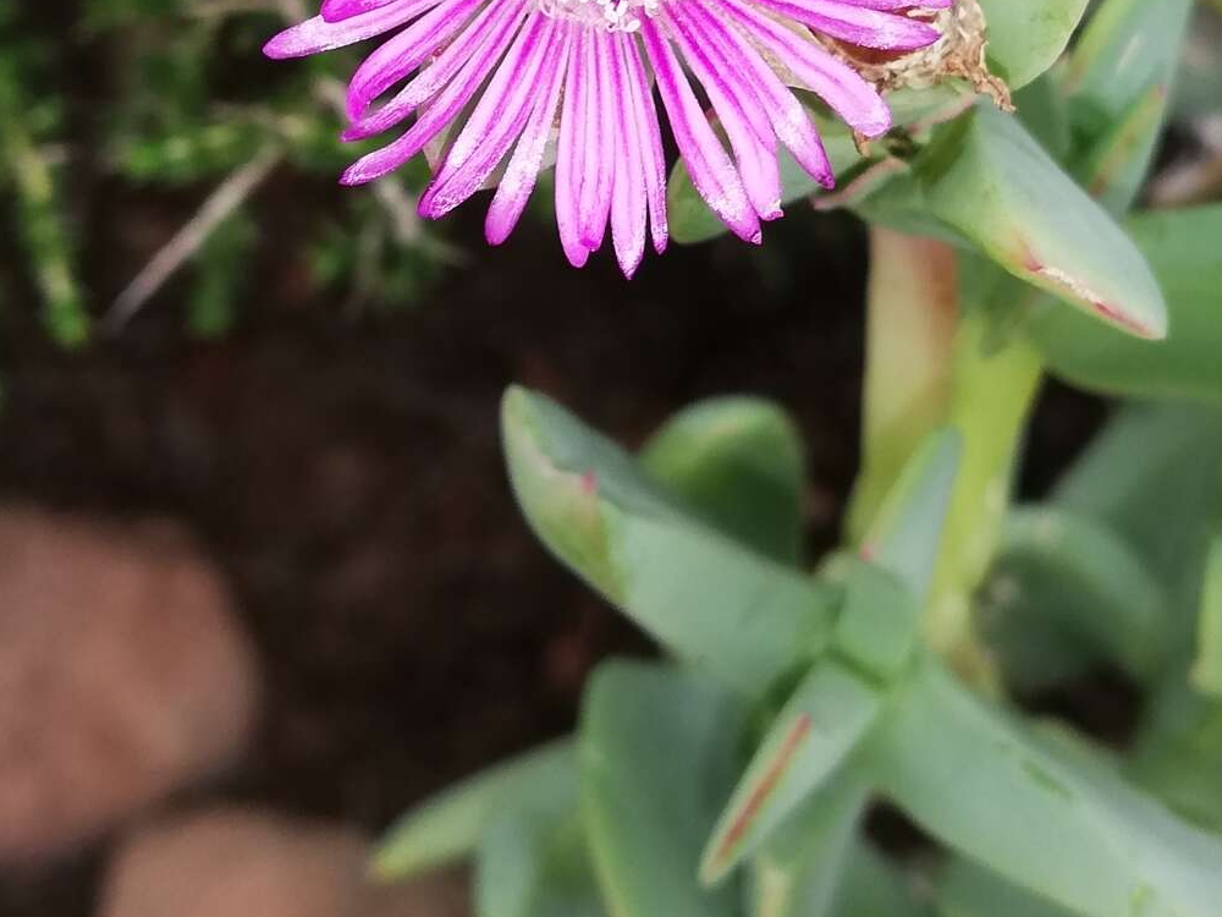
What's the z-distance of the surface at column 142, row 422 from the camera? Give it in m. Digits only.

0.35

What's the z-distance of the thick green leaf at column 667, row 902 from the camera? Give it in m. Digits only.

0.25

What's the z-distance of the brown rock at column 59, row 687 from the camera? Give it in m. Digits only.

0.34

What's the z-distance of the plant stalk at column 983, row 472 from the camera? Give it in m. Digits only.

0.25

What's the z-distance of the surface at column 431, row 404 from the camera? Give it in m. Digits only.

0.35

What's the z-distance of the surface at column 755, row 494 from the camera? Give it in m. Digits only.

0.27

